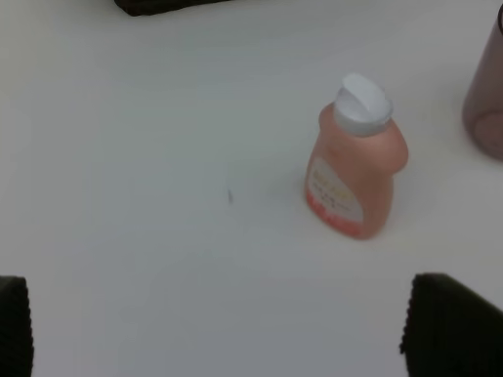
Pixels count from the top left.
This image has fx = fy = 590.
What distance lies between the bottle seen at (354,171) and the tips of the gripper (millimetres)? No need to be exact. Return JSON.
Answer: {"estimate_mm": 210}
